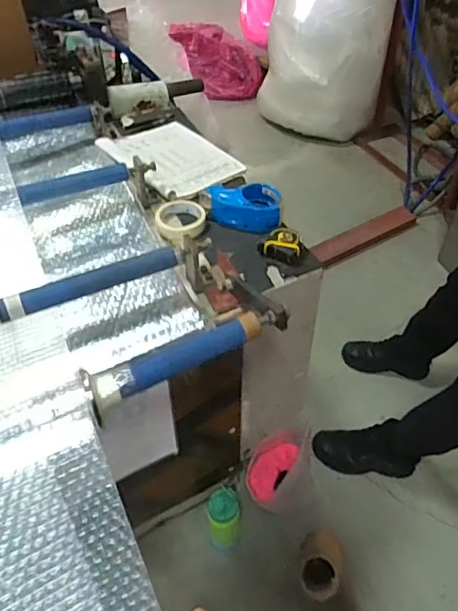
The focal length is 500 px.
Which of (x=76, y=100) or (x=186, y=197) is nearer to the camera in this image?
(x=186, y=197)

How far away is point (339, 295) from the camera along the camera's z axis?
6.346ft

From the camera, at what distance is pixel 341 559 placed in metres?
1.202

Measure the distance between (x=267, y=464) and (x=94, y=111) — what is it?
92.3 centimetres

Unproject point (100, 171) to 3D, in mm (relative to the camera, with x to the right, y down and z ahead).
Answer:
(-271, -287, 1072)

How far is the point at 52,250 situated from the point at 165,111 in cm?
57.2

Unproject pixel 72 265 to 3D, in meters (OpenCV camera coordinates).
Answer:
(-0.270, -0.073, 0.908)

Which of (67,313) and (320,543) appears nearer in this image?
(67,313)

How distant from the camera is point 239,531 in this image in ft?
4.104

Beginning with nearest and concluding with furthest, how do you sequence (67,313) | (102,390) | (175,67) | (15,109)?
(102,390)
(67,313)
(15,109)
(175,67)

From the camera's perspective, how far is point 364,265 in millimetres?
1870

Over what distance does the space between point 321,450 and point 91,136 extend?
3.383ft

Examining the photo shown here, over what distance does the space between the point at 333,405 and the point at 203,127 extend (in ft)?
4.454

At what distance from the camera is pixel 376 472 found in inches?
55.74

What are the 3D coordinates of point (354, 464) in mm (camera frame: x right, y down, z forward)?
(352, 435, 1423)

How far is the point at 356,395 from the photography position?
159.5 cm

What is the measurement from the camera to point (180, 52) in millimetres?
2005

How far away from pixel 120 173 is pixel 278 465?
0.785 meters

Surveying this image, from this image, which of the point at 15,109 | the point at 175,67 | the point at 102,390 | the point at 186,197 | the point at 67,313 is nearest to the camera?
the point at 102,390

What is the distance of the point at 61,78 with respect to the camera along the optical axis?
1.189 m

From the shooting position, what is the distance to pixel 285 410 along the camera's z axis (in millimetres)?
1224

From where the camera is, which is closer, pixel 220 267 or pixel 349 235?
pixel 220 267

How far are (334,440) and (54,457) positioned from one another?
3.219 feet
